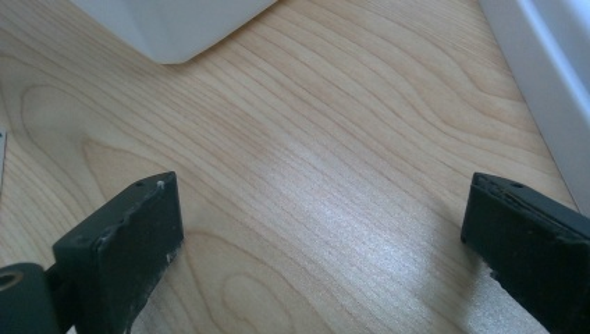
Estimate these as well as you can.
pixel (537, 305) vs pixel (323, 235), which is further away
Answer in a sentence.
Pixel (323, 235) is the more distant one.
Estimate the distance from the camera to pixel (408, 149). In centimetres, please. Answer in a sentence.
It's roughly 11.3 cm from the lens.
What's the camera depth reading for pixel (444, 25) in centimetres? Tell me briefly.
Maybe 14.4 cm.
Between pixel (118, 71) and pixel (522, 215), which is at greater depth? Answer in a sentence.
That would be pixel (118, 71).
